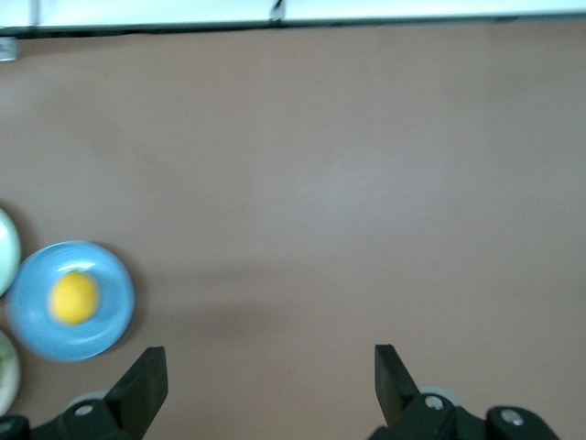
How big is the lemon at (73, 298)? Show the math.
Actual size ≈ 8.3 cm
Opposite edges: (65, 324), (83, 272)
Size in the image = √((83 − 65)² + (324 − 272)²) = 55 px
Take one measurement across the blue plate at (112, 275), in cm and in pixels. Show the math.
Actual size ≈ 20.2 cm
Opposite edges: (70, 241), (70, 361)
Size in the image = 361 − 241 = 120 px
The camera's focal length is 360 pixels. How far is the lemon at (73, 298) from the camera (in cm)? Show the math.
Distance = focal length × actual size ÷ size in the image = 360 × 8.3 ÷ 55 = 54.3 cm
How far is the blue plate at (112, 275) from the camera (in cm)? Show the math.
Distance = focal length × actual size ÷ size in the image = 360 × 20.2 ÷ 120 = 60.6 cm
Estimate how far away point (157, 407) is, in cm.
14.0
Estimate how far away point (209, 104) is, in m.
0.62
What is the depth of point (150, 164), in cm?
62.0
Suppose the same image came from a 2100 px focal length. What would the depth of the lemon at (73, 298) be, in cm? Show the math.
Distance = focal length × actual size ÷ size in the image = 2100 × 8.3 ÷ 55 = 316.9 cm
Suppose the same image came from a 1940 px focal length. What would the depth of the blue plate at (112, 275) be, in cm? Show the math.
Distance = focal length × actual size ÷ size in the image = 1940 × 20.2 ÷ 120 = 326.6 cm
